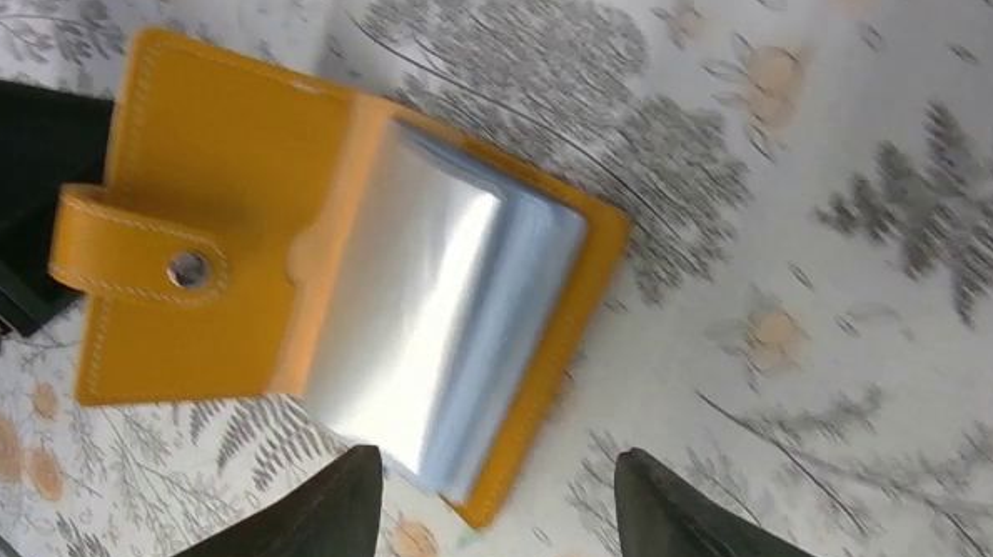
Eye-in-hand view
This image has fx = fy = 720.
To move the card holder seen at (319, 254) farther from the frame's centre, would a right or left pan of the camera help?
=> Right
If someone blew on the metal snap from the side facing away from the middle of the photo, which way would it drift in the image, left or right?
=> Right
